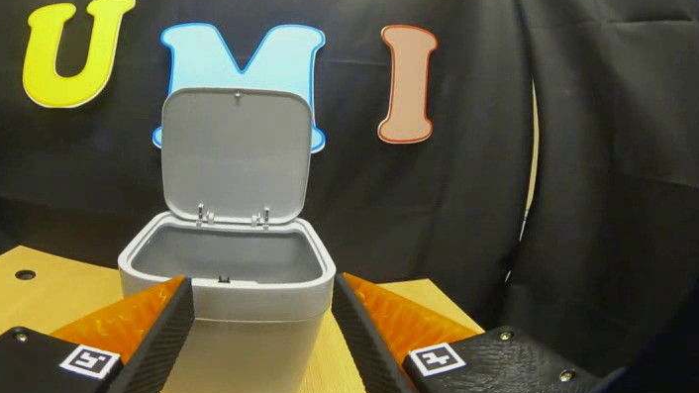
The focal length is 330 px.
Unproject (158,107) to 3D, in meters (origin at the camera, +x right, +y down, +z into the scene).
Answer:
(-0.373, -0.195, 0.518)

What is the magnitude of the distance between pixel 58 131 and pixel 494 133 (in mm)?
1031

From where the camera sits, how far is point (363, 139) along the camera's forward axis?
0.67 metres

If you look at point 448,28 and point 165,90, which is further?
point 448,28

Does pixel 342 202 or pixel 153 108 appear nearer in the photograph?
pixel 153 108

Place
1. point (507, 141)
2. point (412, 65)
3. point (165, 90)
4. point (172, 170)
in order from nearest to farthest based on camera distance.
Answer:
point (172, 170), point (165, 90), point (412, 65), point (507, 141)

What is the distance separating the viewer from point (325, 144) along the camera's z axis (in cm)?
64.3

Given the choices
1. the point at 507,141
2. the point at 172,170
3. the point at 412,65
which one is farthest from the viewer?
the point at 507,141

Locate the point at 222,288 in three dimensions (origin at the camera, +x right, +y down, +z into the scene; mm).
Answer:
(-97, 88, 232)

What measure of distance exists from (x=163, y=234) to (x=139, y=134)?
1.015 ft

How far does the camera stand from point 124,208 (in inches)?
21.79

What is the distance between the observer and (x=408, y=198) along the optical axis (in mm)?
748

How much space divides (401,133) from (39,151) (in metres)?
0.85

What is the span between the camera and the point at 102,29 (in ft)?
1.39

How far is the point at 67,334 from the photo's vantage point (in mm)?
68

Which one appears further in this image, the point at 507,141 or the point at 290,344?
the point at 507,141

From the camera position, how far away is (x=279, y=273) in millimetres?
460

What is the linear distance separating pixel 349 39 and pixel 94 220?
28.89 inches

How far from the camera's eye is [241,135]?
36.6cm

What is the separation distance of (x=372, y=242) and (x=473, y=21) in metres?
0.68

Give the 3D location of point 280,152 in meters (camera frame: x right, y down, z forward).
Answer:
(-0.087, -0.062, 0.391)

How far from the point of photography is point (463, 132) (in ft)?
2.36

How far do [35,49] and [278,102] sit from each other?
65.6 centimetres
